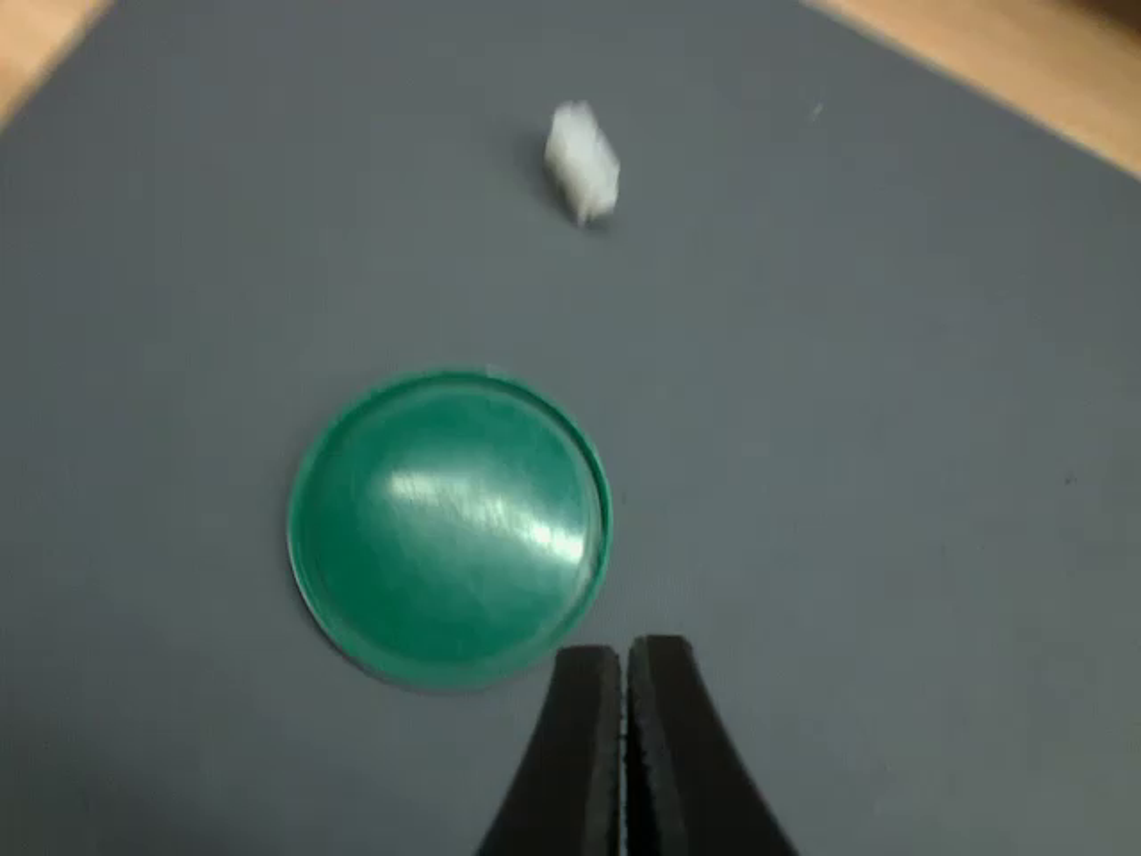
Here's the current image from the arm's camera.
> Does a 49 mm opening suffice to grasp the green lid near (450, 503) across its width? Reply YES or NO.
NO.
